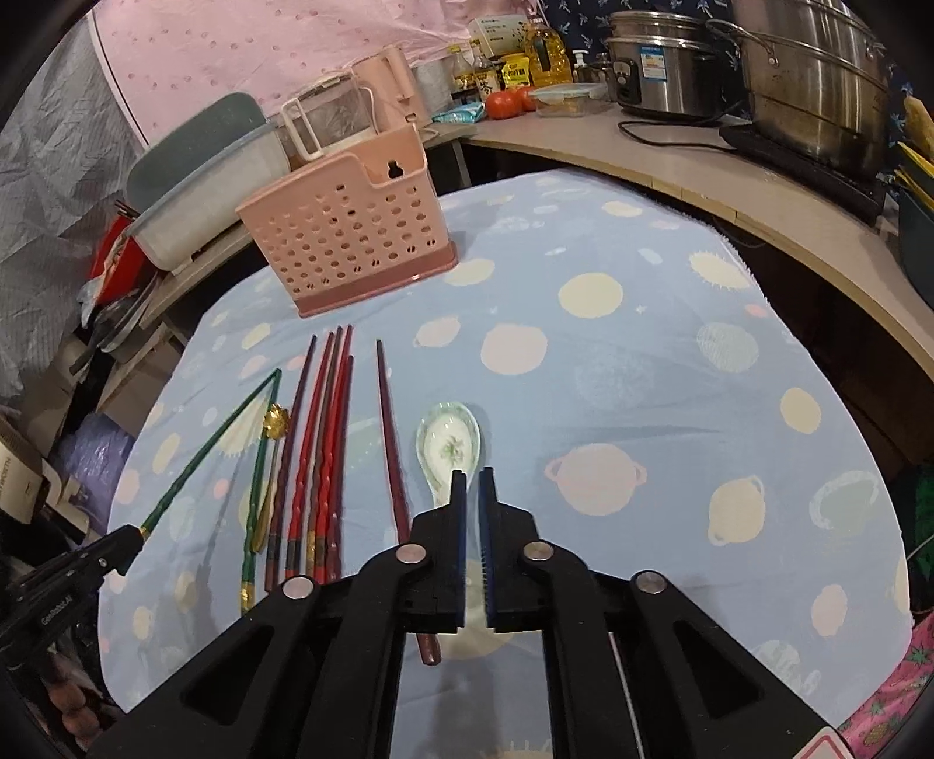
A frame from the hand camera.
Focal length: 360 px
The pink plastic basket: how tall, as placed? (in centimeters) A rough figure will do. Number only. 14
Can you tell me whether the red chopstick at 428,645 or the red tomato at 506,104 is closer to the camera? red chopstick
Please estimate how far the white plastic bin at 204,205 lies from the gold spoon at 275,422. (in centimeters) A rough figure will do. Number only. 63
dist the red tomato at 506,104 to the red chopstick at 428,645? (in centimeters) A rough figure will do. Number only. 97
